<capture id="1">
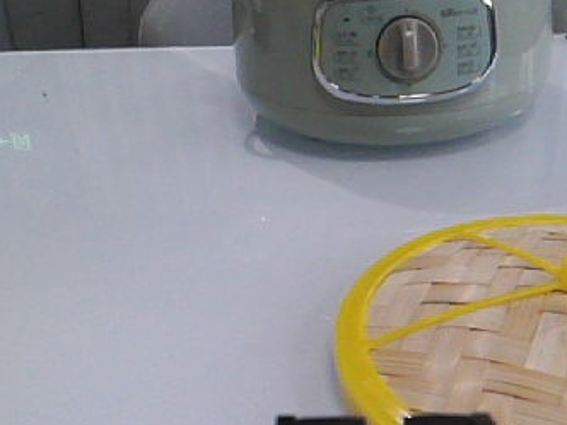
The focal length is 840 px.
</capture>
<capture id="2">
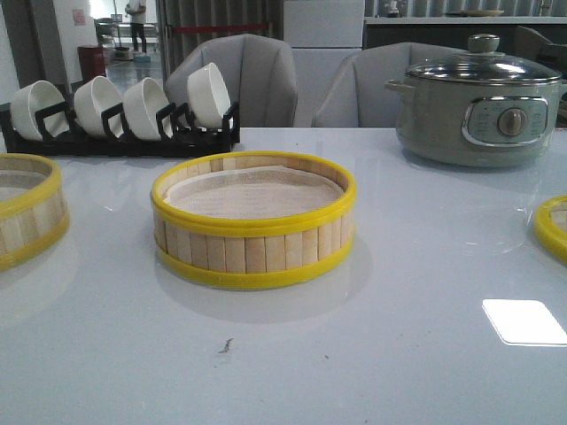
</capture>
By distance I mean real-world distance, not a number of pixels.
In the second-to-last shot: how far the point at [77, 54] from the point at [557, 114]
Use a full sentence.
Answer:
The 3D distance between the point at [77, 54] and the point at [557, 114] comes to 0.494 m.
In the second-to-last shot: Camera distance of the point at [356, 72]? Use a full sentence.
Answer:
The camera sees the point at [356, 72] at a depth of 0.560 m.
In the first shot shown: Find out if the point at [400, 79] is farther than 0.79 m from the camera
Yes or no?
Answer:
No.
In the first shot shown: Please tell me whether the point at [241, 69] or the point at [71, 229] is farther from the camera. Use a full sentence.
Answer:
Measured from the camera, the farther of the point at [241, 69] and the point at [71, 229] is the point at [241, 69].
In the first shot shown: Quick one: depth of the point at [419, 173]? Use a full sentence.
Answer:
The distance from the camera to the point at [419, 173] is 0.584 m.
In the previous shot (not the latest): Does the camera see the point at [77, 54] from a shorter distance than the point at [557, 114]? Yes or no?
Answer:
No.
